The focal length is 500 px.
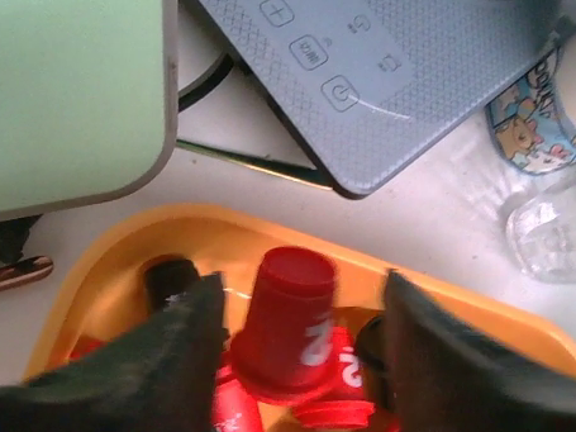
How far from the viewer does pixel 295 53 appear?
23.4 cm

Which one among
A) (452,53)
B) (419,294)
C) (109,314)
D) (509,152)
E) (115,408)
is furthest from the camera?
(509,152)

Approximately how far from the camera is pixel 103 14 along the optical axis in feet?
0.45

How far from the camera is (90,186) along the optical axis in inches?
6.85

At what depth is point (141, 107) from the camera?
0.530 ft

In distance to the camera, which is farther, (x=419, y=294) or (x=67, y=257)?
(x=67, y=257)

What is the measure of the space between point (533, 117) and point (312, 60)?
0.517 ft

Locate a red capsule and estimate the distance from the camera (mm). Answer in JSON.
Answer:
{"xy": [291, 309], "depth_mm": 138}

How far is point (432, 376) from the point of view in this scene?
0.296 ft

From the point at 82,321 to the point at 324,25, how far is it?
0.17 meters

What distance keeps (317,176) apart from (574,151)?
6.27 inches

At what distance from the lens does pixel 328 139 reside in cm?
22.8

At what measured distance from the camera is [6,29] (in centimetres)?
12.9

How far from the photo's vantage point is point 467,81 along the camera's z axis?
27.1 cm

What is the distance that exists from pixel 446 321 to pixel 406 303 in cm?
1.2

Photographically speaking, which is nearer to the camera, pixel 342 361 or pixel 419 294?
pixel 419 294

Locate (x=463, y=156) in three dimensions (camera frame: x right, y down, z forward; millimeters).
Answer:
(112, -38, 320)

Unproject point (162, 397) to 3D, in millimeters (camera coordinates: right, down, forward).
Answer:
(-19, 27, 73)

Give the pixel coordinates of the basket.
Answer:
(122, 260)
